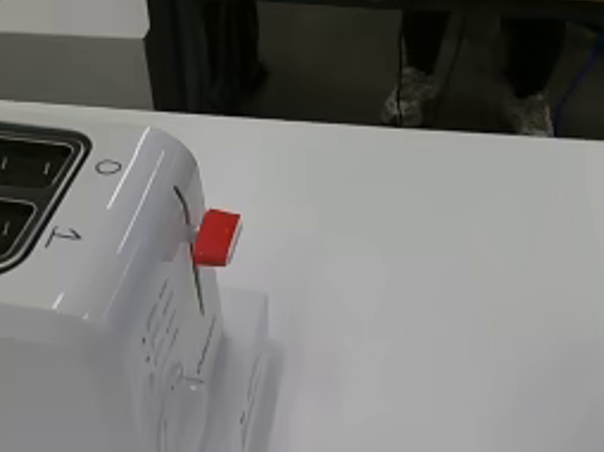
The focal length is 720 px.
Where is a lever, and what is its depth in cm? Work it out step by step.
Pixel: (217, 236)
Edge pixels: (196, 233), (234, 246)
Apparent span = sqrt((234 - 196)^2 + (246 - 233)^2) = 40 px
True span: about 2.3 cm
Distance = focal length * true span / apparent span = 720 * 2.3 / 40 = 41.4 cm
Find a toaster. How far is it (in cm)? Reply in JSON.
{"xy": [17, 274], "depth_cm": 31.7}
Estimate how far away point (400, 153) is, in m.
0.741
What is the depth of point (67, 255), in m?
0.325
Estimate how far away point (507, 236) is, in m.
0.648
